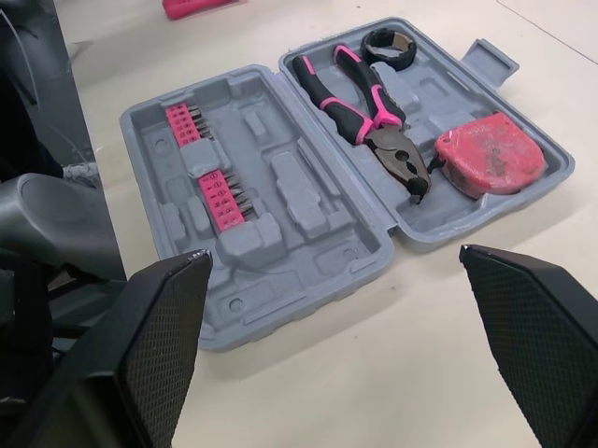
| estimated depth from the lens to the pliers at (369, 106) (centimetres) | 26.9 |
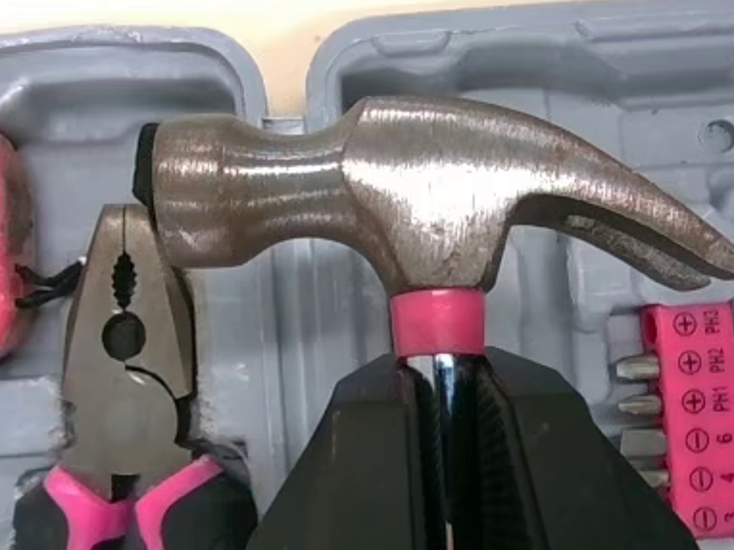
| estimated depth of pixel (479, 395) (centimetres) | 9.1 |
